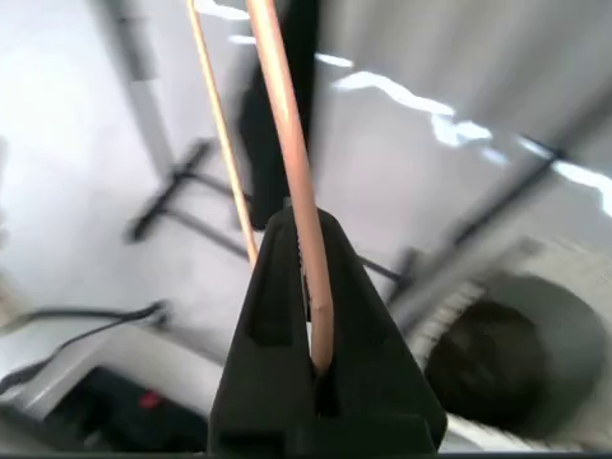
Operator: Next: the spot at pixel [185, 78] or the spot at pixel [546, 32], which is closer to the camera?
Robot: the spot at pixel [546, 32]
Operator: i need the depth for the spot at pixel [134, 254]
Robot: 1.150 m
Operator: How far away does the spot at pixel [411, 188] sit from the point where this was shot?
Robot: 1.366 m
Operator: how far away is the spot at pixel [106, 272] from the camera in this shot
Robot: 1.119 m
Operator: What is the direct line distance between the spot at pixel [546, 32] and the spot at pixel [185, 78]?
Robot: 1.085 m
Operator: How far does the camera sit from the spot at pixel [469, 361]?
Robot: 1.136 m
